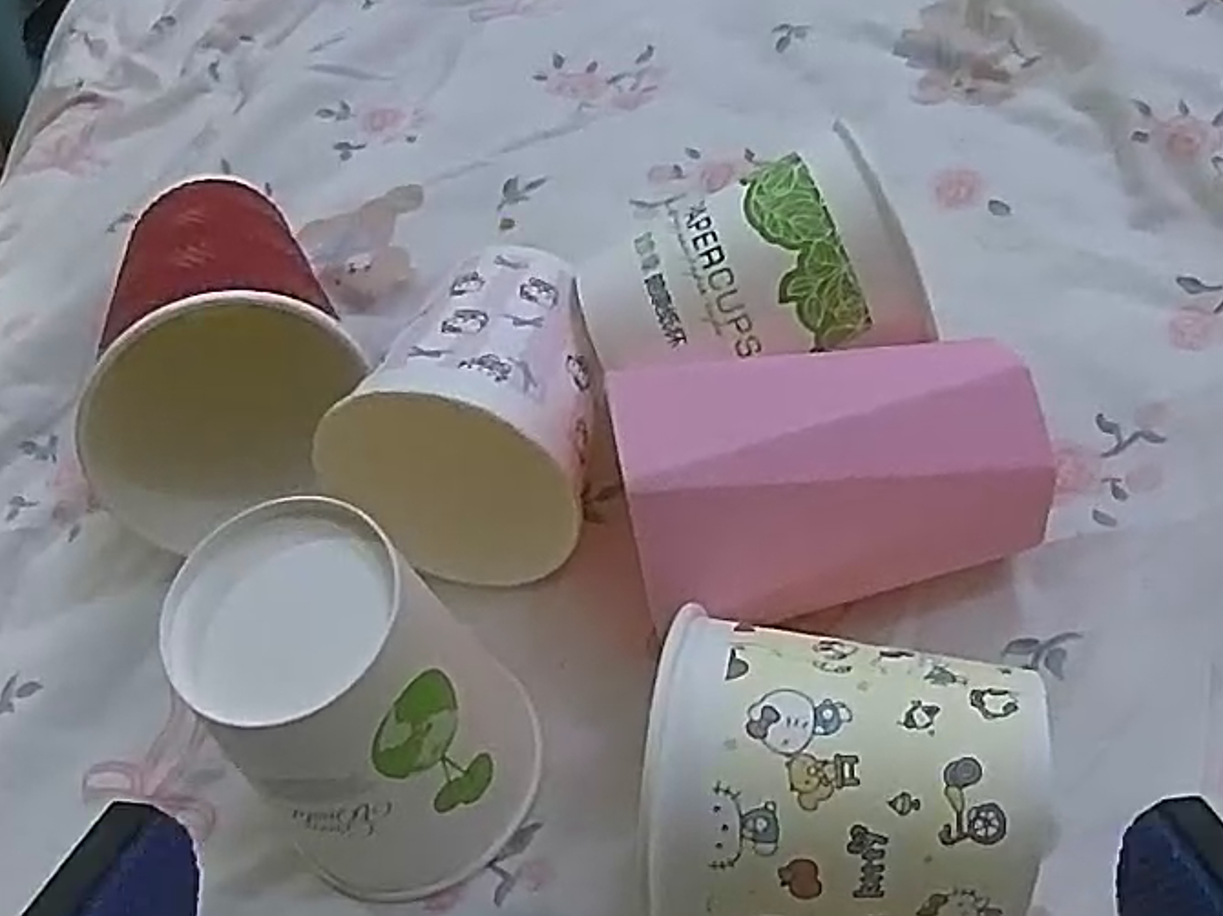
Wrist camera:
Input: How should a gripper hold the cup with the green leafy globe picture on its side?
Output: Grip it gently around its sides, since squeezing too hard could crush it.
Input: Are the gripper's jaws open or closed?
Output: Open, spread wide apart.
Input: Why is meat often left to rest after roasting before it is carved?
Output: Resting helps the meat keep its juices when it is cut.
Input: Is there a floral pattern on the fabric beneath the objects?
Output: Yes, it has flowers.
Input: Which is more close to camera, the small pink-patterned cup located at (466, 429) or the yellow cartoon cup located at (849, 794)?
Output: The yellow cartoon cup
